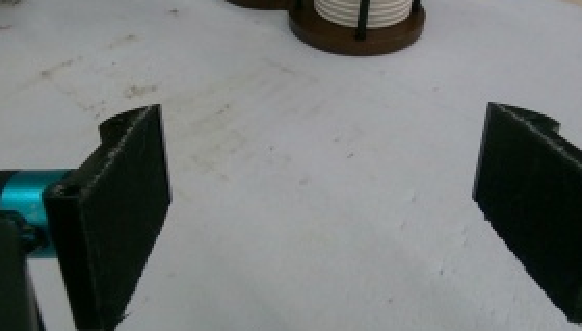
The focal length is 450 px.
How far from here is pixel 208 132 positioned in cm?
26.6

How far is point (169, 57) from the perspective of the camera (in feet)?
1.073

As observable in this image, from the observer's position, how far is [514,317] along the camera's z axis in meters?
0.183

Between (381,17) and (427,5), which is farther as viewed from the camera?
(427,5)

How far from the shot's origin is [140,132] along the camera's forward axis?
9.5 cm

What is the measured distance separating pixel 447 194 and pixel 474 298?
58 mm

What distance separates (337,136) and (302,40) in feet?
0.366

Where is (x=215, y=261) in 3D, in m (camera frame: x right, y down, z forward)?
(-0.034, 0.043, 0.202)

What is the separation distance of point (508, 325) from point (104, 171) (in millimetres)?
168

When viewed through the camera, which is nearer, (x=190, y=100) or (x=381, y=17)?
(x=190, y=100)

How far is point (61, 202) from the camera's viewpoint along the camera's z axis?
7.0 cm

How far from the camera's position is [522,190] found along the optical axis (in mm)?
93

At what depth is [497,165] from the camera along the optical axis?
0.102m

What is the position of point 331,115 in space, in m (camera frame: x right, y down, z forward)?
(0.025, -0.031, 0.276)

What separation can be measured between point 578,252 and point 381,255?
129mm

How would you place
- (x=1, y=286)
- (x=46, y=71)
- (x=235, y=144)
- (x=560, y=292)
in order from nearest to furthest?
(x=1, y=286) < (x=560, y=292) < (x=235, y=144) < (x=46, y=71)

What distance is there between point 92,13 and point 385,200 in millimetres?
303

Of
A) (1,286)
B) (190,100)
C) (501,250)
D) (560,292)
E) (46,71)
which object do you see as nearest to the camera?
(1,286)

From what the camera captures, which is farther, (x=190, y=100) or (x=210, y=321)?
(x=190, y=100)

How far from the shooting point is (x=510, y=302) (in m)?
0.187

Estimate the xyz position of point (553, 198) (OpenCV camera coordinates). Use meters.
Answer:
(0.049, 0.006, 0.084)

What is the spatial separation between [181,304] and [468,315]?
0.117 meters

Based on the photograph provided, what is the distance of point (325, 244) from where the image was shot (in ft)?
0.685
